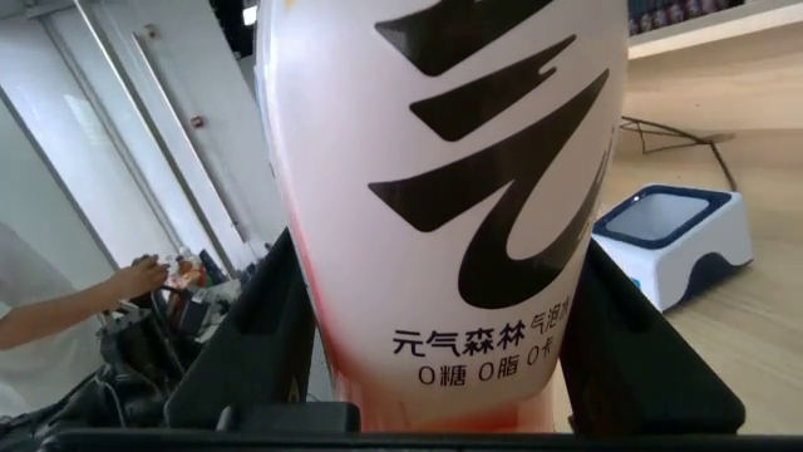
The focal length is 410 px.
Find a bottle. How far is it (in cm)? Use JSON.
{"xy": [442, 102], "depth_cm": 5.5}
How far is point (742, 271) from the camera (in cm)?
31.7
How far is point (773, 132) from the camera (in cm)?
51.2
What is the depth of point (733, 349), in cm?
26.1
